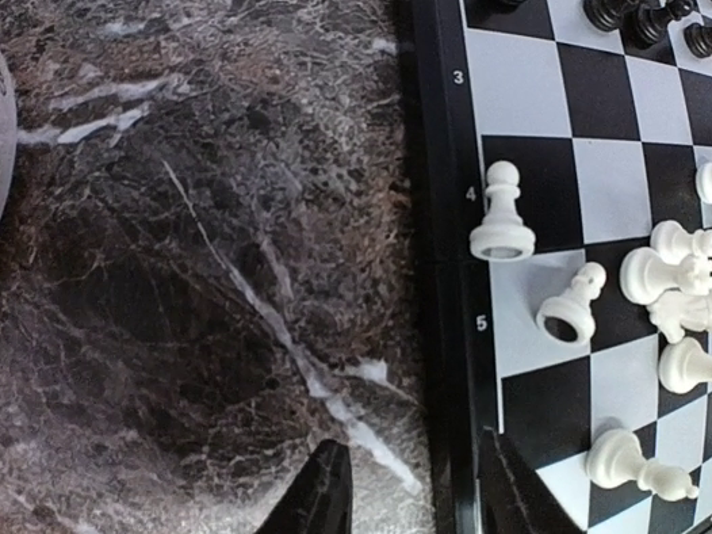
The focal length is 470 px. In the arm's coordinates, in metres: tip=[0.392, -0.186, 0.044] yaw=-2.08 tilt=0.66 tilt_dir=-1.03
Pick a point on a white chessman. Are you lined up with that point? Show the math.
White chessman: at (616, 460)
Where the gripper would land if it went straight down: (376, 420)
Gap right in the image ~ 0.067 m
Gap up in the image ~ -0.019 m
Image right, in the arm's axes = (cos(yaw), sin(yaw)) = (cos(-2.08), sin(-2.08)) = (-0.487, -0.873)
Image up, in the arm's axes = (-sin(yaw), cos(yaw)) = (0.873, -0.487)
Move = gap right * image right + gap up * image up = 0.067 * (-0.487, -0.873) + (-0.019) * (0.873, -0.487) = (-0.049, -0.049) m
Target = tip + move = (0.392, -0.186) + (-0.049, -0.049) = (0.343, -0.235) m
Distance to move = sqrt((-0.049)**2 + (-0.049)**2) = 0.069 m
Lined up (within 0.02 m)? 0.069 >= 0.02, so no
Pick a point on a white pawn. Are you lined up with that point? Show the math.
White pawn: at (502, 239)
Where the gripper would land if it went straight down: (376, 420)
Gap right in the image ~ 0.021 m
Gap up in the image ~ 0.048 m
Image right, in the arm's axes = (cos(yaw), sin(yaw)) = (cos(-2.08), sin(-2.08)) = (-0.487, -0.873)
Image up, in the arm's axes = (-sin(yaw), cos(yaw)) = (0.873, -0.487)
Move = gap right * image right + gap up * image up = 0.021 * (-0.487, -0.873) + 0.048 * (0.873, -0.487) = (0.032, -0.042) m
Target = tip + move = (0.392, -0.186) + (0.032, -0.042) = (0.424, -0.228) m
Distance to move = sqrt(0.032**2 + (-0.042)**2) = 0.053 m
Lined up (within 0.02 m)? 0.053 >= 0.02, so no
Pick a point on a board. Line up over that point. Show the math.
Board: at (608, 124)
Where the gripper would land if it went straight down: (376, 420)
Gap right in the image ~ 0.071 m
Gap up in the image ~ 0.086 m
Image right, in the arm's axes = (cos(yaw), sin(yaw)) = (cos(-2.08), sin(-2.08)) = (-0.487, -0.873)
Image up, in the arm's axes = (-sin(yaw), cos(yaw)) = (0.873, -0.487)
Move = gap right * image right + gap up * image up = 0.071 * (-0.487, -0.873) + 0.086 * (0.873, -0.487) = (0.041, -0.104) m
Target = tip + move = (0.392, -0.186) + (0.041, -0.104) = (0.433, -0.290) m
Distance to move = sqrt(0.041**2 + (-0.104)**2) = 0.112 m
Already lined up (within 0.02 m)? 0.112 >= 0.02, so no
